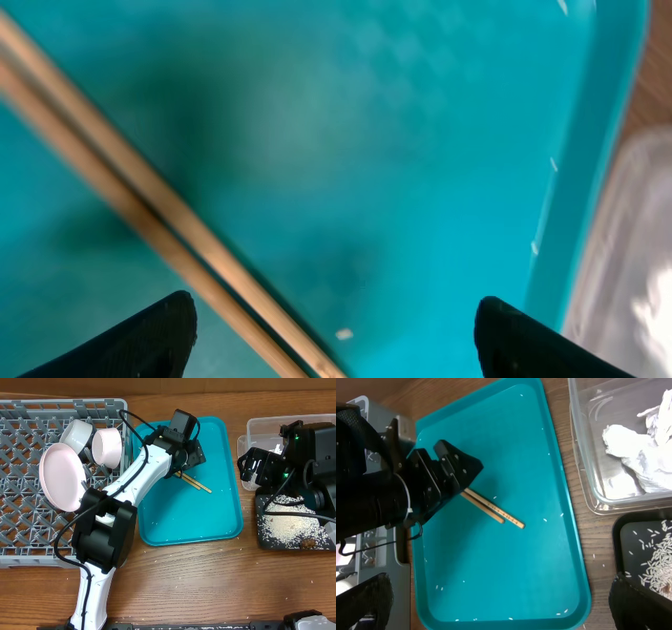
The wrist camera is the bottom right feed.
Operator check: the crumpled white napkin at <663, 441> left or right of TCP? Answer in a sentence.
The lateral correction needed for the crumpled white napkin at <663, 441> is to the right.

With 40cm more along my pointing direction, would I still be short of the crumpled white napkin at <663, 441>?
no

